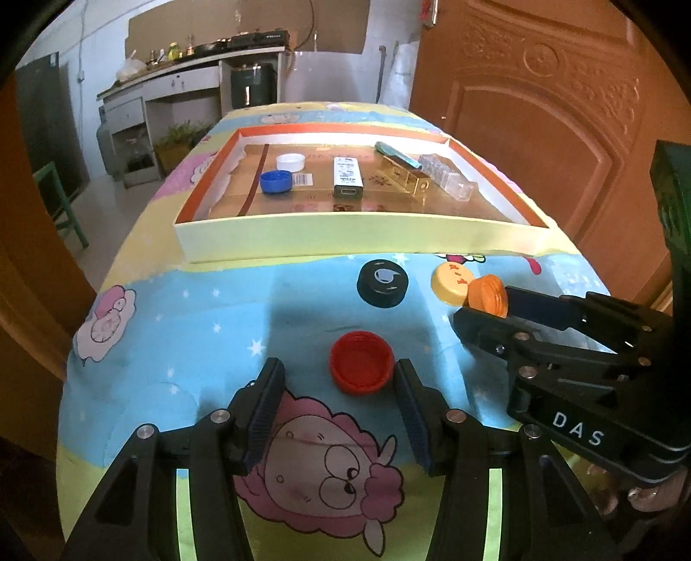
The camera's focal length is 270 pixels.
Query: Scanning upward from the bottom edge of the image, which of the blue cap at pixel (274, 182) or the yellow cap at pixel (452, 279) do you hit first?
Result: The yellow cap
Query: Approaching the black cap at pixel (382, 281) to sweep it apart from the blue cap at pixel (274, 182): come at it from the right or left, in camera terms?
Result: Left
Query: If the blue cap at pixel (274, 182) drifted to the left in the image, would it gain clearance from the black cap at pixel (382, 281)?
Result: Yes
